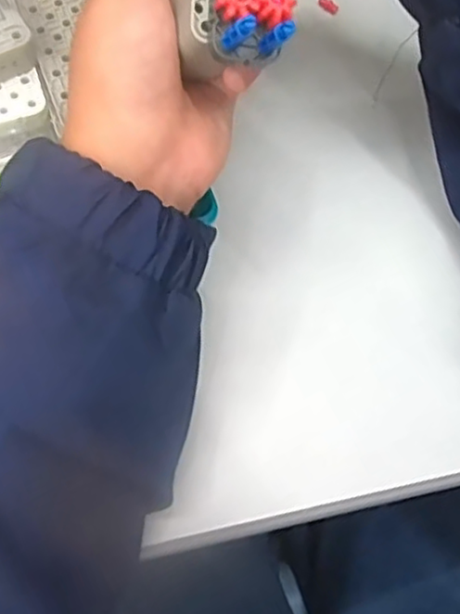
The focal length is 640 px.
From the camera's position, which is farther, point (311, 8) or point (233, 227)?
point (311, 8)

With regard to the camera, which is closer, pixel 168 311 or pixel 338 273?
pixel 168 311

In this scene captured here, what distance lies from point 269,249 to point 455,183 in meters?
0.09

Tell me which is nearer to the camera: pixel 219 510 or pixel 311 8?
pixel 219 510

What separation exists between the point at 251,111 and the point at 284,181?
0.141ft

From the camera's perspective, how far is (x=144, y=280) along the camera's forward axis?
0.21 metres

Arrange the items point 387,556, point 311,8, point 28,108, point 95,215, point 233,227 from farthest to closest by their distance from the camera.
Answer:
1. point 387,556
2. point 311,8
3. point 233,227
4. point 28,108
5. point 95,215

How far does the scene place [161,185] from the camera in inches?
8.85

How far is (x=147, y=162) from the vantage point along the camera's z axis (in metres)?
0.22

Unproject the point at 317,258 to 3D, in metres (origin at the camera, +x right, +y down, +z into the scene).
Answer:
(0.043, -0.025, 0.322)

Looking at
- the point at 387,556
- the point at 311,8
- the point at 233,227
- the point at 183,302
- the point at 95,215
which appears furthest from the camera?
the point at 387,556

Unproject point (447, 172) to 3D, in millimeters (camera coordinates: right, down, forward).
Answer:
(104, -65, 311)

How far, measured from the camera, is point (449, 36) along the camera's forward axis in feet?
0.84

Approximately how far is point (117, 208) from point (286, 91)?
0.565 feet

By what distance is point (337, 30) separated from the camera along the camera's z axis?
0.36 m

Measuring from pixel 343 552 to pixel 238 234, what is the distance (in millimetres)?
270

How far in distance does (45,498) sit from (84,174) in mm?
105

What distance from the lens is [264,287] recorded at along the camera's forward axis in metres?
0.32

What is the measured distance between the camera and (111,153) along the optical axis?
8.36 inches

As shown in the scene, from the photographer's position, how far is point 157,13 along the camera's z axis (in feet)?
0.70

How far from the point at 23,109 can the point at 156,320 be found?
12.5 centimetres

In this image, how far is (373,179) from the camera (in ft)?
1.09

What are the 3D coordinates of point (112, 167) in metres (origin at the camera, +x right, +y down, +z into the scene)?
(-0.040, -0.048, 0.214)
